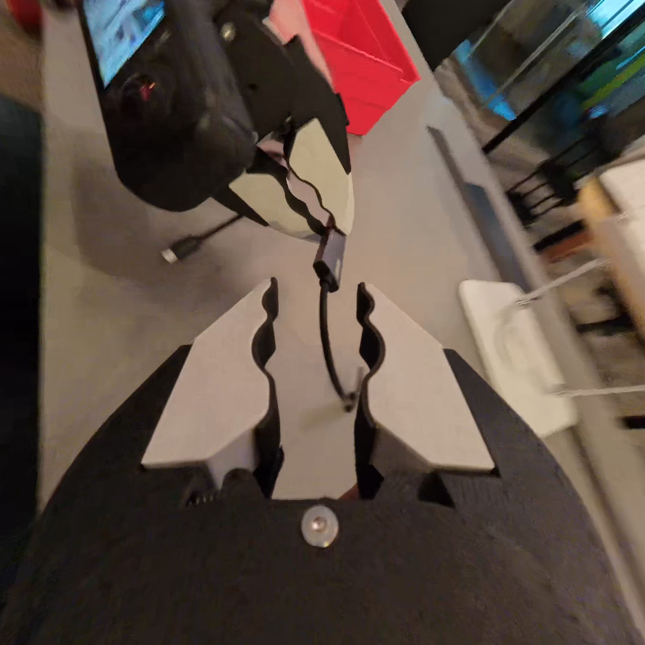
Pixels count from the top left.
1. Find the depth of the red bin @ (352, 51). Use millimetres.
327
2. Camera distance of the spot at pixel (156, 68) (millimetres)?
80
3. Of the spot at pixel (34, 325) and the spot at pixel (65, 2), which sits deeper in the scene?
spot at pixel (34, 325)
4. What depth does the camera see the spot at pixel (163, 310) at (millimetres)?
230
5. Give the depth of the spot at pixel (30, 434) relative to the camera. Use millimetres.
213
